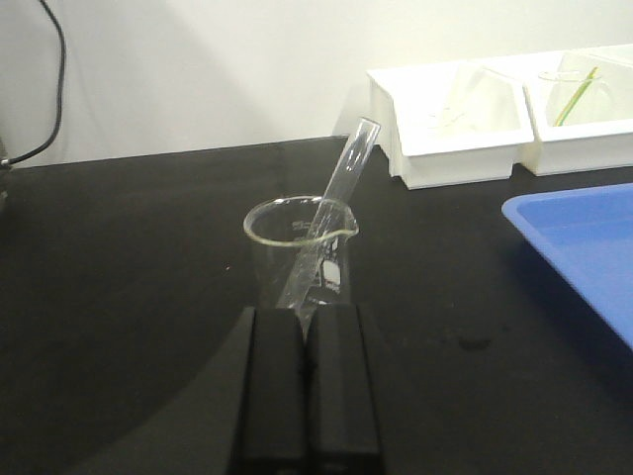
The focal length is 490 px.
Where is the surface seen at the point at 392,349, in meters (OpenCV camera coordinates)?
(0.062, 0.097, 0.368)

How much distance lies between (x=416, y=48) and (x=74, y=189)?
0.58 meters

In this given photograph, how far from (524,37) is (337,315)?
0.84 meters

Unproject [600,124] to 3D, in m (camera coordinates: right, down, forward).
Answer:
(0.342, -0.114, 0.579)

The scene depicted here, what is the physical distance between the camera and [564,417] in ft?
1.00

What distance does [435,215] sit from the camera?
553 millimetres

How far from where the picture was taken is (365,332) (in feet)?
0.33

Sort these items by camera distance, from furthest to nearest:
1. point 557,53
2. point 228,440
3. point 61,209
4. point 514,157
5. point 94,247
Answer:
point 557,53 > point 61,209 > point 514,157 > point 94,247 > point 228,440

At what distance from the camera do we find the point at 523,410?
31.2 cm

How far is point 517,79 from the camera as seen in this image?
604 millimetres

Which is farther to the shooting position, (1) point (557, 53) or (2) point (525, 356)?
(1) point (557, 53)

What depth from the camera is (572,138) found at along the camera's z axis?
1.878ft

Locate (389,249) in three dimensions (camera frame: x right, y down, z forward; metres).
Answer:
(0.081, 0.030, 0.495)

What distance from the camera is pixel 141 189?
70.0 cm

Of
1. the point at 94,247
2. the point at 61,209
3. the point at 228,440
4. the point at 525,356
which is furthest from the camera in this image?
the point at 61,209

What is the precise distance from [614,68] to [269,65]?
49.0 centimetres

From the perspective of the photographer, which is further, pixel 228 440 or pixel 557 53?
pixel 557 53

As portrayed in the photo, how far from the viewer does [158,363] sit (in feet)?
1.24

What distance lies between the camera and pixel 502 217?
535 millimetres

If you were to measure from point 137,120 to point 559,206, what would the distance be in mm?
646

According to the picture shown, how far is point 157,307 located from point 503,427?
0.968 ft

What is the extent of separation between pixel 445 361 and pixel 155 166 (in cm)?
58.2

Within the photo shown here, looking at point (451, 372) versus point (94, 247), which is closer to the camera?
point (451, 372)
